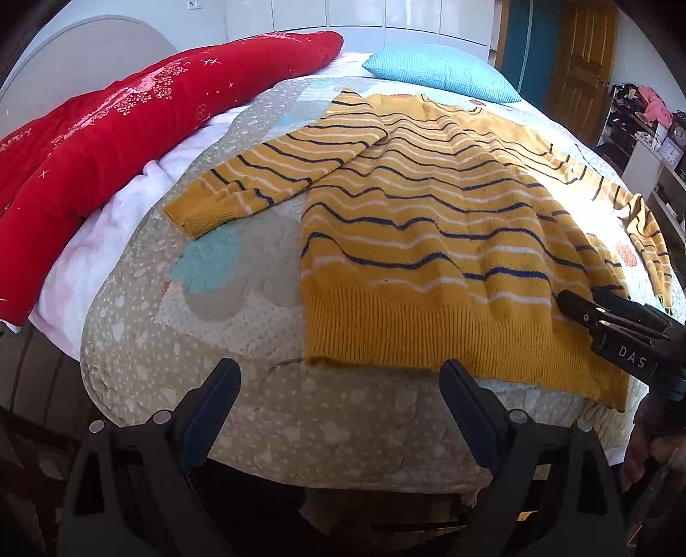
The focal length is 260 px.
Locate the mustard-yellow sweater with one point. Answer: (x=429, y=240)
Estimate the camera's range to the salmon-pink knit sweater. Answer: No salmon-pink knit sweater in this image
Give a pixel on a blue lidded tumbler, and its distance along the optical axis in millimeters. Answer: No blue lidded tumbler in view
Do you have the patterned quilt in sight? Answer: Yes
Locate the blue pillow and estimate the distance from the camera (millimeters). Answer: (x=442, y=73), 464 mm
